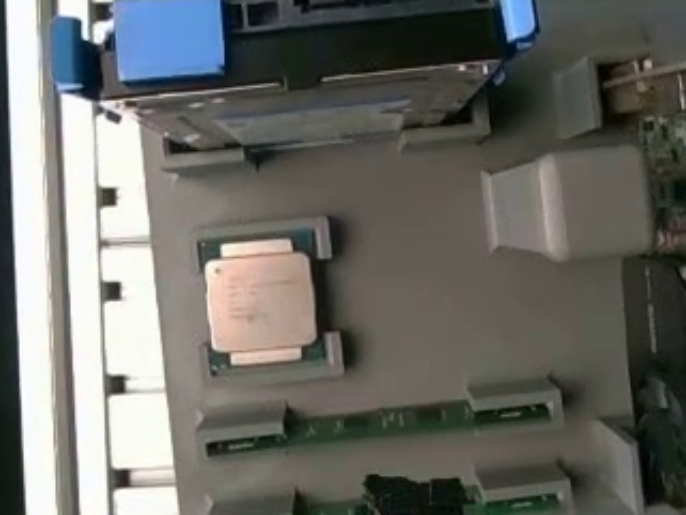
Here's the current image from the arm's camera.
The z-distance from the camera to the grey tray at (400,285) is 35.1cm.
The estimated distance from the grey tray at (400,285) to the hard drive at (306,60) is 16.2cm.
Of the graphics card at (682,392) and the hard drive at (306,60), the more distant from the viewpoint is the graphics card.
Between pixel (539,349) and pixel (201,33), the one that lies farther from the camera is pixel (539,349).
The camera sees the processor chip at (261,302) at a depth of 33.8cm.
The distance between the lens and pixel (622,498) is 33.3cm.
